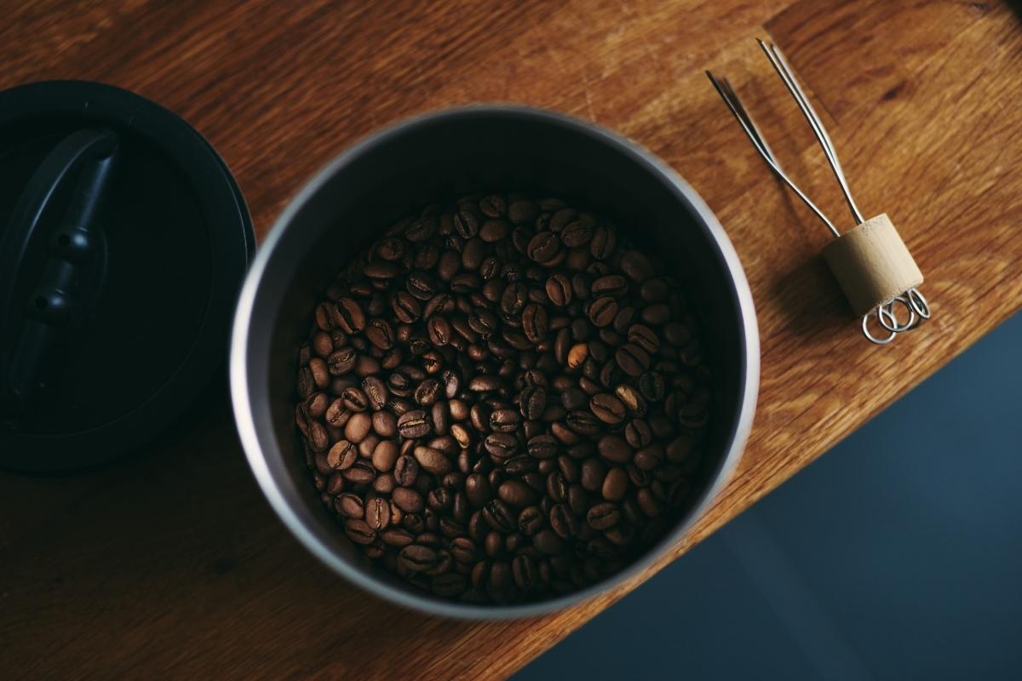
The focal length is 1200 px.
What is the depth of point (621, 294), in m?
0.34
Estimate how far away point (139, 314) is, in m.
0.33
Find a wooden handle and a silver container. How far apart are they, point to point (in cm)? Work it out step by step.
Wooden handle: at (872, 264), depth ~ 33.2 cm
Silver container: at (455, 172), depth ~ 32.5 cm
Offset in the image plane ~ 11.7 cm
Depth offset = 33.2 - 32.5 = 0.7 cm
Straight-line distance = sqrt(offset in the image plane**2 + depth offset**2) = sqrt(11.7**2 + 0.7**2) = 11.7 cm
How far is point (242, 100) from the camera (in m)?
0.35
